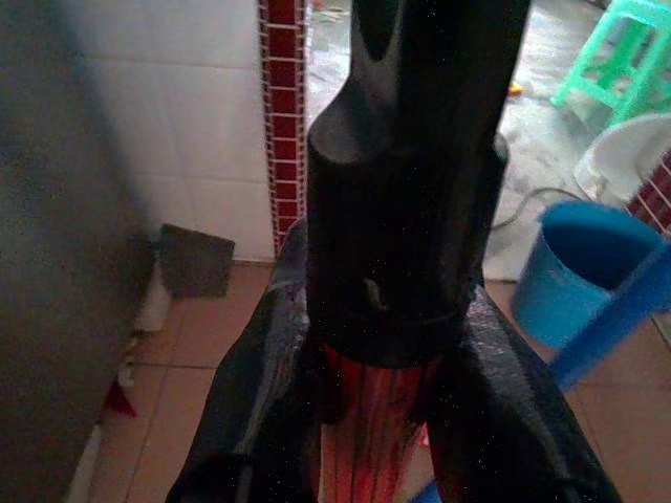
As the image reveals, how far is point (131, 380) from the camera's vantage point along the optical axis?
843mm

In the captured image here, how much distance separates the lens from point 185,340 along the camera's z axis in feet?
2.961

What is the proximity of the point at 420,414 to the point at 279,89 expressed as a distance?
704 millimetres

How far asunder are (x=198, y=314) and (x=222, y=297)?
6.7 centimetres

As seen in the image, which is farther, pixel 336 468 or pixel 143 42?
pixel 143 42

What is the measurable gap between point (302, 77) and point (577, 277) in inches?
23.32

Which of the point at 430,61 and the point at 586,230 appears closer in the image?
the point at 430,61

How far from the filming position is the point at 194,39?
25.94 inches

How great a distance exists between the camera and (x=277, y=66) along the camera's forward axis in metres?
0.675

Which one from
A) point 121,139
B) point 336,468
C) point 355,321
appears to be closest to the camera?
point 355,321

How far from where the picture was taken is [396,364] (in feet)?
0.207

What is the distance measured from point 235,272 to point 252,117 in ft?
1.347

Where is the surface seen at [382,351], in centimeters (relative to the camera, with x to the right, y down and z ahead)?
(0.6, 1.5, 6.2)

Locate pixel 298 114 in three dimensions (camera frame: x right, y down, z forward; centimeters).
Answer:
(-7.4, -23.2, 73.8)

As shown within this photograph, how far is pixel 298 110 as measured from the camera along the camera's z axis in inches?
28.86

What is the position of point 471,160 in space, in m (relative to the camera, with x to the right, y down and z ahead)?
(0.021, -0.014, 0.068)

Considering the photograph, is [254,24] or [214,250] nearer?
[254,24]

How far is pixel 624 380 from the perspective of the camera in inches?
35.57

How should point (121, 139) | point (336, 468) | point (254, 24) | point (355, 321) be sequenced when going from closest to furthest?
point (355, 321), point (336, 468), point (254, 24), point (121, 139)

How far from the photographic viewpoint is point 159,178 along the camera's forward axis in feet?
2.868

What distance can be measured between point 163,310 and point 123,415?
219 millimetres

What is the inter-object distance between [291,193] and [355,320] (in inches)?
32.50

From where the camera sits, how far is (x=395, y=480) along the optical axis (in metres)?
0.096
